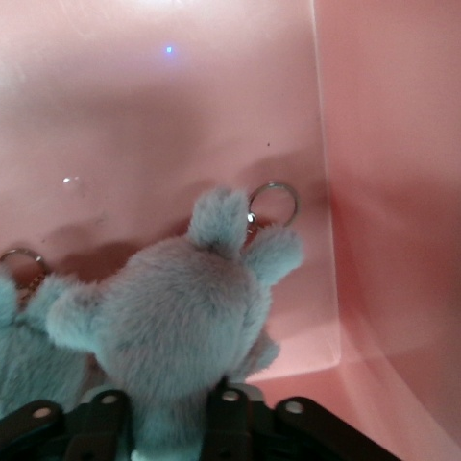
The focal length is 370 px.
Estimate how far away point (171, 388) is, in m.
0.118
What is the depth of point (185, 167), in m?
0.165
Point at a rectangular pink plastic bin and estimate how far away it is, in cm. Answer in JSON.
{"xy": [64, 129], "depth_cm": 15.6}
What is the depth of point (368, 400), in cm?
19.4
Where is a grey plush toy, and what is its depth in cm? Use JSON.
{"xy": [174, 324], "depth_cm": 12.5}
